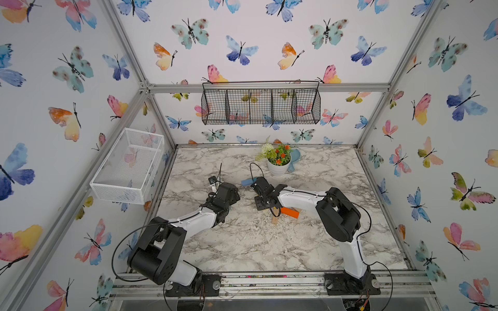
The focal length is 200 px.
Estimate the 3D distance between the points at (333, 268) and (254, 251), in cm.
32.9
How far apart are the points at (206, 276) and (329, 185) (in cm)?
73.5
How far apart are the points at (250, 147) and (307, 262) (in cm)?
71.8
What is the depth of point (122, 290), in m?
0.74
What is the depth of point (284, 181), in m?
1.07
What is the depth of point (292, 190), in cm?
66.1
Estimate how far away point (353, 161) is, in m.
1.17
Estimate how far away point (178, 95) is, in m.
1.01
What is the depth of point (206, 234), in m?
0.89
